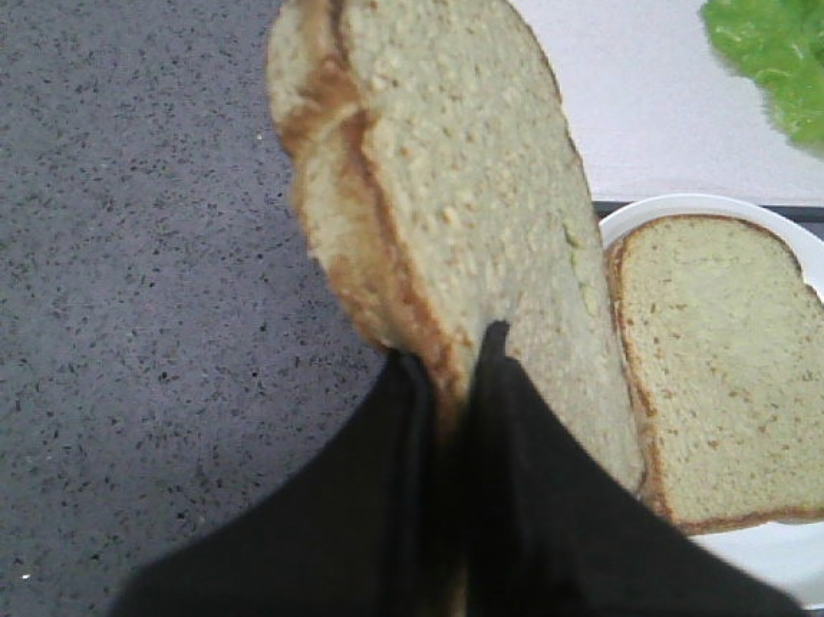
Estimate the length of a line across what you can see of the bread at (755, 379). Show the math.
True size ≈ 13.3 cm
Edges: (731, 218), (776, 518)
Apparent size = √((776 − 731)² + (518 − 218)²) = 303 px
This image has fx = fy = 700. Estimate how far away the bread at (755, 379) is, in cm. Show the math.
Depth = focal length × true size ÷ apparent size = 700 × 13.3 ÷ 303 = 30.7 cm
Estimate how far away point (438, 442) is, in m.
0.108
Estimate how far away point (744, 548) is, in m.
0.285
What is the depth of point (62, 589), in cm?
23.4
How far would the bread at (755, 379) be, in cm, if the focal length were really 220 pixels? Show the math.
Depth = focal length × true size ÷ apparent size = 220 × 13.3 ÷ 303 = 9.7 cm
